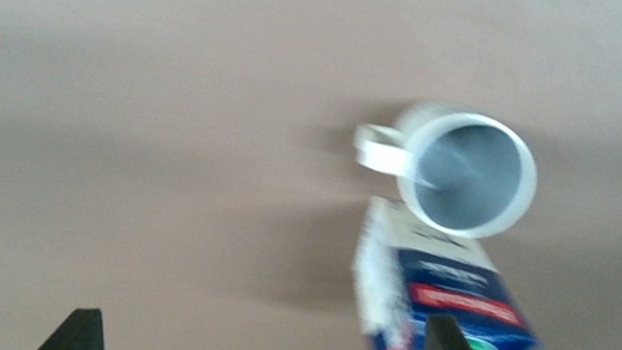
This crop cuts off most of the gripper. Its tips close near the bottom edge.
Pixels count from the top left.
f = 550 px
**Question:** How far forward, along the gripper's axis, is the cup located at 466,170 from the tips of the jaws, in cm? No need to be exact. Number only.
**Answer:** 29

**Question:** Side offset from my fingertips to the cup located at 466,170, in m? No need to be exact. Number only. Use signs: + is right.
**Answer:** 0.15

